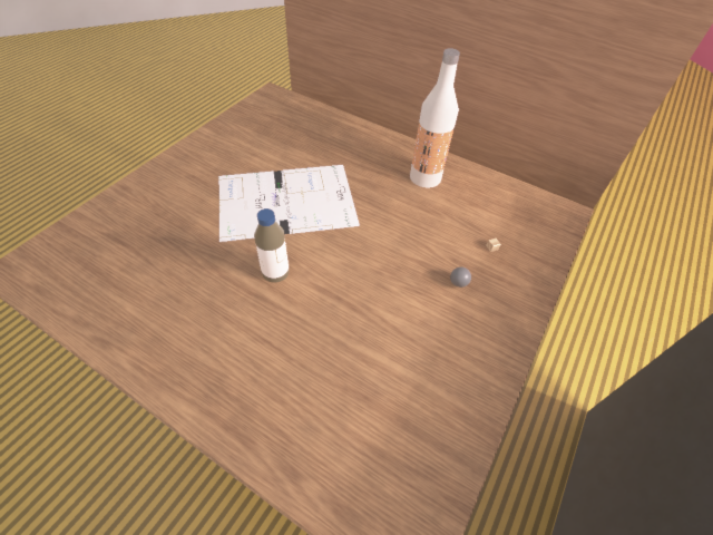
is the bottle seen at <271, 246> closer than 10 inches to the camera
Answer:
No.
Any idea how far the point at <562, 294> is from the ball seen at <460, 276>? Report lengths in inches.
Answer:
49.0 inches.
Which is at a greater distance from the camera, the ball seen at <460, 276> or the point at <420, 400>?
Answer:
The ball seen at <460, 276>.
